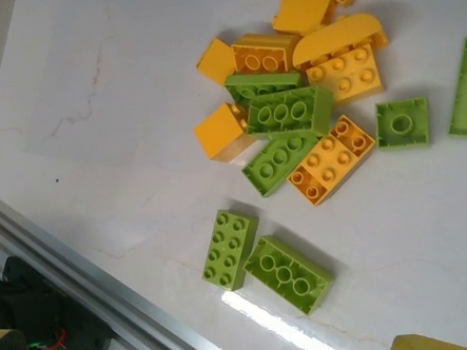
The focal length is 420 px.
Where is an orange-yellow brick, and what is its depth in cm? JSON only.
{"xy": [339, 153], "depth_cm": 29.7}
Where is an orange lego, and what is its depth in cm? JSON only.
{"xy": [351, 76], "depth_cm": 29.6}
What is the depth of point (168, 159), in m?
0.41
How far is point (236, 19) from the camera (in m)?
0.37
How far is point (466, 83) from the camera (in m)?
0.27
